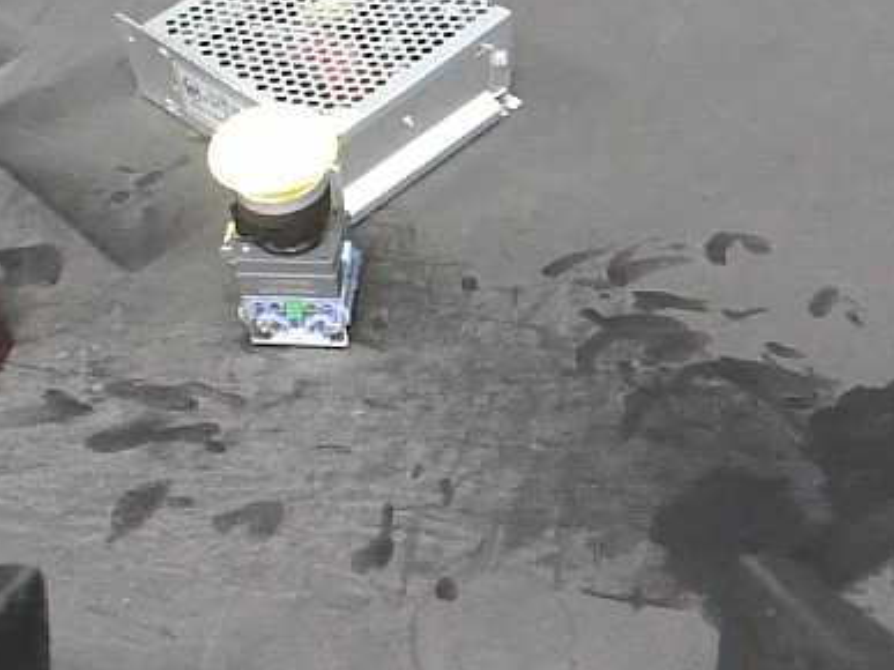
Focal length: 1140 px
What gripper opening do I need for the yellow cap? (Unit: cm)
About 3.8 cm.
